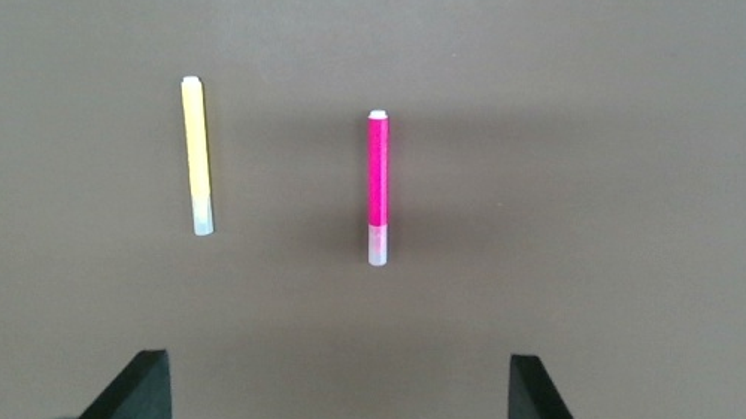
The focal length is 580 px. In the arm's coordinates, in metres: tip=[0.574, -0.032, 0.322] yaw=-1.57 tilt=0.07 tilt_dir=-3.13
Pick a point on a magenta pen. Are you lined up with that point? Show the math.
Magenta pen: pixel (379, 188)
Where the gripper would land: (365, 156)
Error right in the image ≈ 0.012 m
Error up in the image ≈ -0.025 m
Image right, in the arm's axes = (cos(yaw), sin(yaw)) = (cos(-1.57), sin(-1.57)) = (0.001, -1.000)
Image up, in the arm's axes = (-sin(yaw), cos(yaw)) = (1.000, 0.001)
Move = error right × image right + error up × image up = 0.012 × (0.001, -1.000) + (-0.025) × (1.000, 0.001) = (-0.025, -0.012) m
New position = tip + move = (0.574, -0.032) + (-0.025, -0.012) = (0.549, -0.044) m
Length of the move = √((-0.025)² + (-0.012)²) = 0.028 m
Lined up (within 0.02 m)? 0.028 ≥ 0.02, so no
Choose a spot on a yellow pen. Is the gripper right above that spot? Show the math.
Yellow pen: pixel (196, 157)
Where the gripper would land: (365, 156)
Error right in the image ≈ -0.140 m
Error up in the image ≈ 0.002 m
Image right, in the arm's axes = (cos(yaw), sin(yaw)) = (cos(-1.57), sin(-1.57)) = (0.001, -1.000)
Image up, in the arm's axes = (-sin(yaw), cos(yaw)) = (1.000, 0.001)
Move = error right × image right + error up × image up = -0.140 × (0.001, -1.000) + 0.002 × (1.000, 0.001) = (0.002, 0.140) m
New position = tip + move = (0.574, -0.032) + (0.002, 0.140) = (0.576, 0.108) m
Length of the move = √(0.002² + 0.140²) = 0.140 m
Lined up (within 0.02 m)? 0.140 ≥ 0.02, so no
